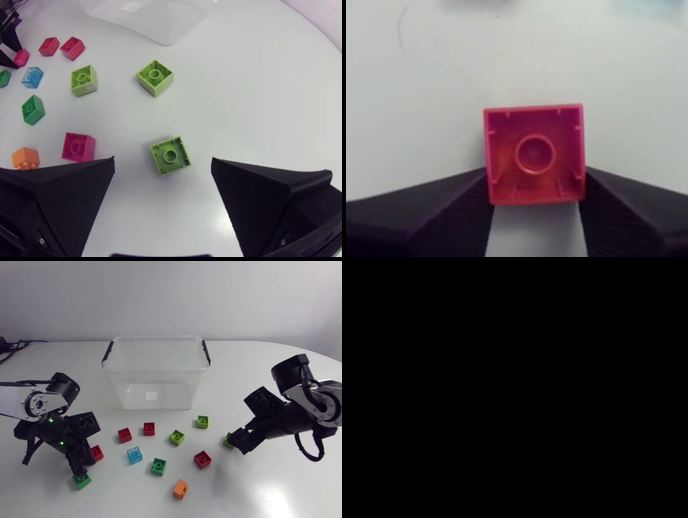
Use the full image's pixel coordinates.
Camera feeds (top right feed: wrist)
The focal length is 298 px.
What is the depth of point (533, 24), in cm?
12.0
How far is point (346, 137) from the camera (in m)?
0.117
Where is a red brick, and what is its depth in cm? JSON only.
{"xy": [536, 149], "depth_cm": 10.0}
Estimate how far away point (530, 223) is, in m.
0.115
